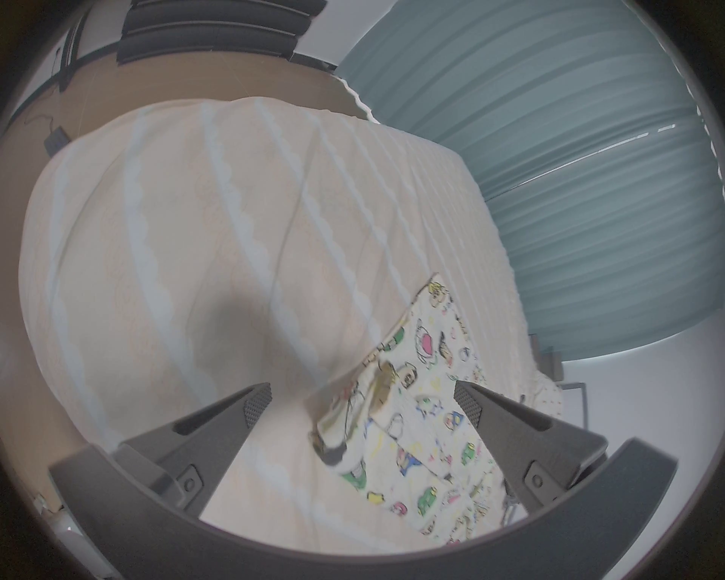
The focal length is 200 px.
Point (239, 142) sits 0.147 m from the camera.
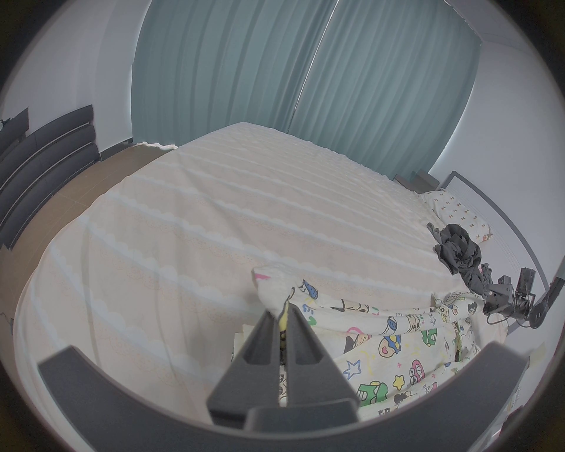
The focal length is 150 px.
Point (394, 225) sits 0.437 m from the camera.
